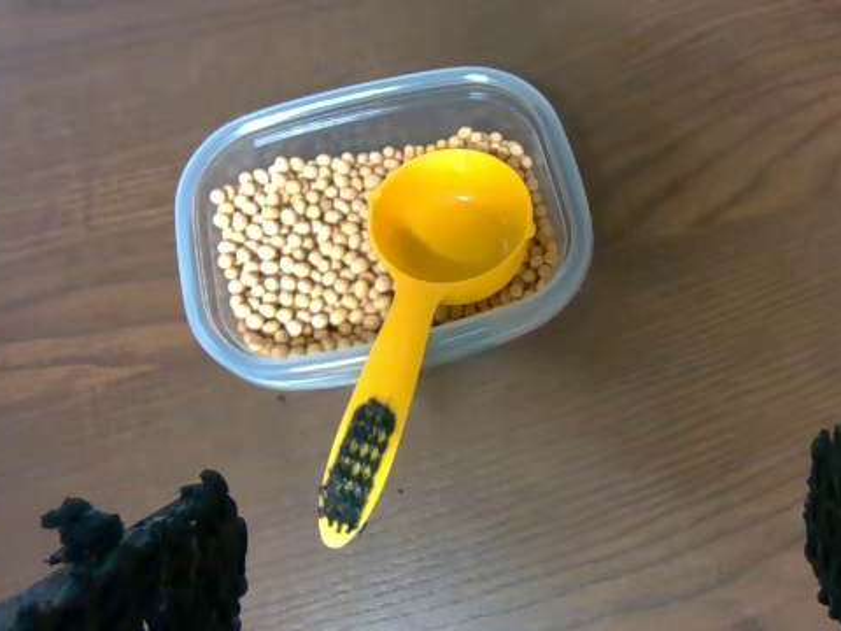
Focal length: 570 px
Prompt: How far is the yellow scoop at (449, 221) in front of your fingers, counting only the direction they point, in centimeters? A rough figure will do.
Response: about 17 cm

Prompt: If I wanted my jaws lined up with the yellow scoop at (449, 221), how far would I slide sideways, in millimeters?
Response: left by 25 mm

